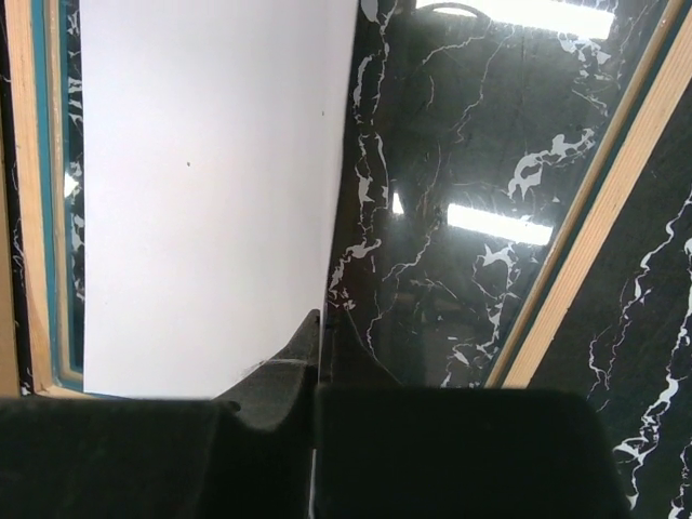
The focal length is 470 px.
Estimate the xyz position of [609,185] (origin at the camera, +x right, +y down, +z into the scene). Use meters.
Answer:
(0.141, -0.040, 0.247)

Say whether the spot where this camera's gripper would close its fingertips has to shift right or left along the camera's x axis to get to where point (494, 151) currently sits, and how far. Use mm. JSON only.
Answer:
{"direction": "right", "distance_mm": 88}

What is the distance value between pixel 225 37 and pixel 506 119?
0.510ft

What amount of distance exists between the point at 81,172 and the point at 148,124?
0.058 metres

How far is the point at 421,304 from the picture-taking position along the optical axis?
0.993ft

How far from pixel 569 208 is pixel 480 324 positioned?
91 mm

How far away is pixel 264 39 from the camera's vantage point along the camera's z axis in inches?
9.68

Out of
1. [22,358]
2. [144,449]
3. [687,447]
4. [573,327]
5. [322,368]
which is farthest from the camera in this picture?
[22,358]

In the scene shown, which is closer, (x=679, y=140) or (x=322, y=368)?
(x=322, y=368)

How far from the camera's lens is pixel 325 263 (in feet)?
0.962

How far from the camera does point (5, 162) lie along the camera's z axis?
29.6 cm

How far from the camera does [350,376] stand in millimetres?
89

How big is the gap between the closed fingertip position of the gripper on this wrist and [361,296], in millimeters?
158

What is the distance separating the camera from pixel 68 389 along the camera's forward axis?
1.164 ft

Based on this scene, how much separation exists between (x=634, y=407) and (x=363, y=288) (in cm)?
20.3

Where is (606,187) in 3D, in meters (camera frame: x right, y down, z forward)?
(0.139, -0.038, 0.248)

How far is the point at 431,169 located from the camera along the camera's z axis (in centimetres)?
26.6

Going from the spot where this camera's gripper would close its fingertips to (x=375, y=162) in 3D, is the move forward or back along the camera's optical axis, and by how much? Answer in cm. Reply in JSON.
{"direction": "forward", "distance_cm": 12.0}

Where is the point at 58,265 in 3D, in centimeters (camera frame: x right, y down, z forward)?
(-19.4, 0.4, 31.6)

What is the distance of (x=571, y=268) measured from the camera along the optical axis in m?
0.270

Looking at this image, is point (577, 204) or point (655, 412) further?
point (655, 412)

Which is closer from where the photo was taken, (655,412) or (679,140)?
(679,140)

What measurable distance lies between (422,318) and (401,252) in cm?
4.9

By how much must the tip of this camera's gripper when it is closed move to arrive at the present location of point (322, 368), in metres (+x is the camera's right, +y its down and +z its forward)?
(0.001, 0.003, -0.055)

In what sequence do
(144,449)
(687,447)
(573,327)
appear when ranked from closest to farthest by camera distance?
(144,449) < (573,327) < (687,447)

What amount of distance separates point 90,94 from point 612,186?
295mm

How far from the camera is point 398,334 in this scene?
0.314 metres
